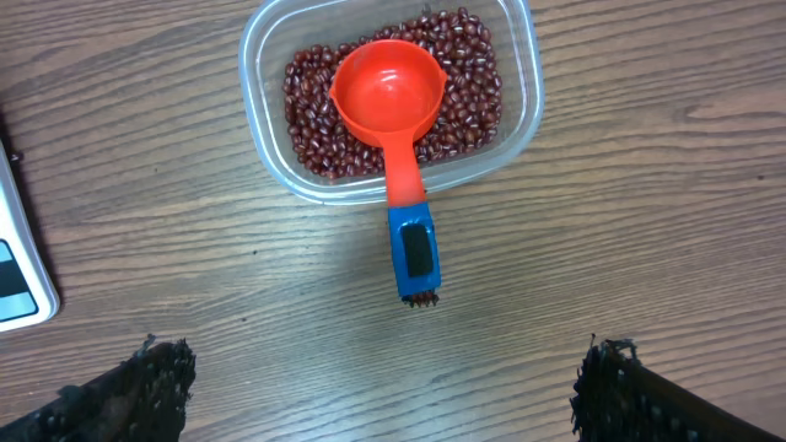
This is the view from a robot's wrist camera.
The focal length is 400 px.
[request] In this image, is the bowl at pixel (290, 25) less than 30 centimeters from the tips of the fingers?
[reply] yes
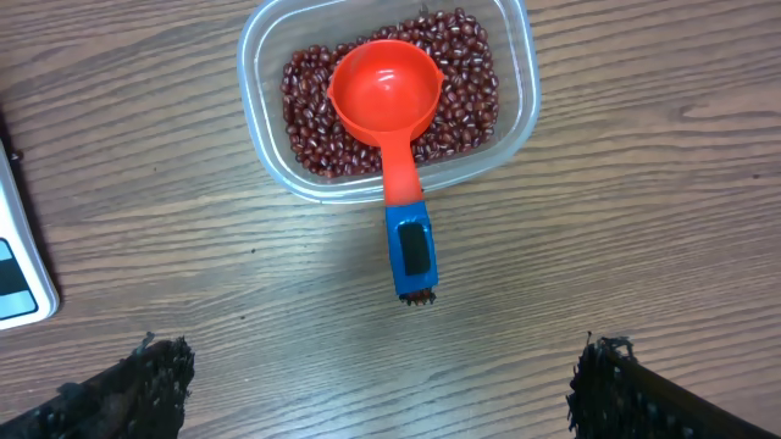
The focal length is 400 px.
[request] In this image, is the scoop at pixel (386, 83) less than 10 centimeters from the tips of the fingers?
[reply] no
